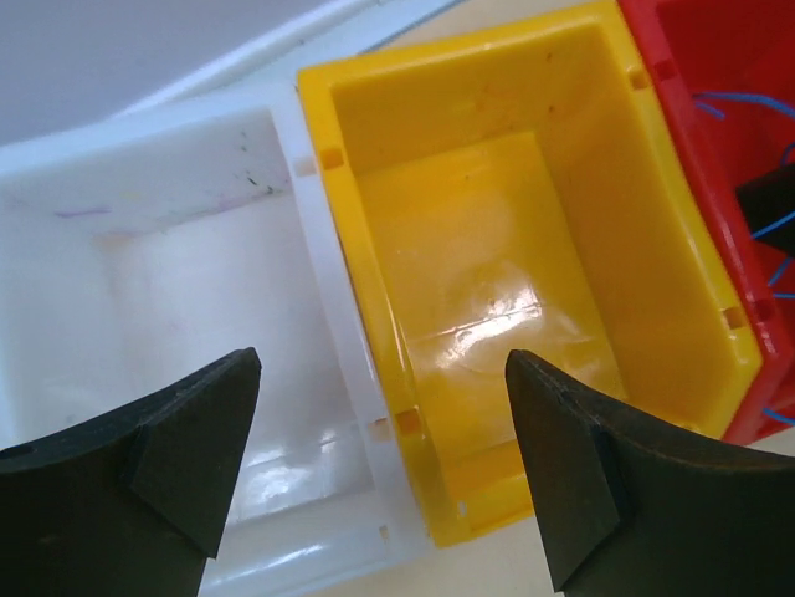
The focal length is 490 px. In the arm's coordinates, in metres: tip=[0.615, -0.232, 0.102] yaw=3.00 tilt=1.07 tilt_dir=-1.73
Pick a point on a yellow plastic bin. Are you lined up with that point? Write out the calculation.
Yellow plastic bin: at (514, 210)
Going straight down, the gripper lands at: (382, 359)
Gap right in the image: about 0.061 m
Gap up in the image: about 0.073 m
Image right, in the arm's axes = (cos(yaw), sin(yaw)) = (cos(3.00), sin(3.00)) = (-0.990, 0.141)
Image up, in the arm's axes = (-sin(yaw), cos(yaw)) = (-0.141, -0.990)
Move = gap right * image right + gap up * image up = 0.061 * (-0.990, 0.141) + 0.073 * (-0.141, -0.990) = (-0.071, -0.064) m
New position = tip + move = (0.615, -0.232) + (-0.071, -0.064) = (0.544, -0.296) m
Length of the move = sqrt((-0.071)^2 + (-0.064)^2) = 0.096 m
Lined up (within 0.02 m)? 0.096 >= 0.02, so no
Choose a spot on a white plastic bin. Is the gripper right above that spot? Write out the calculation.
White plastic bin: at (169, 243)
Going straight down, the gripper lands at: (382, 359)
Gap right in the image: about -0.097 m
Gap up in the image: about 0.057 m
Image right, in the arm's axes = (cos(yaw), sin(yaw)) = (cos(3.00), sin(3.00)) = (-0.990, 0.141)
Image up, in the arm's axes = (-sin(yaw), cos(yaw)) = (-0.141, -0.990)
Move = gap right * image right + gap up * image up = -0.097 * (-0.990, 0.141) + 0.057 * (-0.141, -0.990) = (0.088, -0.070) m
New position = tip + move = (0.615, -0.232) + (0.088, -0.070) = (0.703, -0.302) m
Length of the move = sqrt(0.088^2 + (-0.070)^2) = 0.112 m
Lined up (within 0.02 m)? 0.112 >= 0.02, so no
